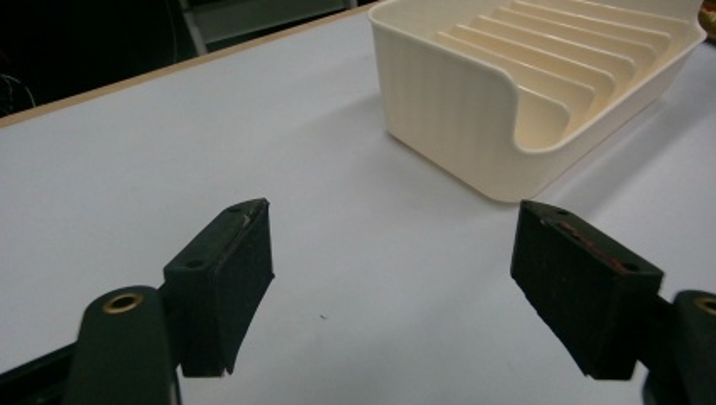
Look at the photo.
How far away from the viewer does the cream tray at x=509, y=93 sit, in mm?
178 mm
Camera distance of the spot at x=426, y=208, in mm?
238 mm
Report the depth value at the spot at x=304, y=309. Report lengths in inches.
7.6 in
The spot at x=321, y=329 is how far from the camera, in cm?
18.4 cm
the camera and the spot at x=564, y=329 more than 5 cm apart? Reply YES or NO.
YES
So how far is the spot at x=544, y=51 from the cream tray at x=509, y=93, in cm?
9.9 cm
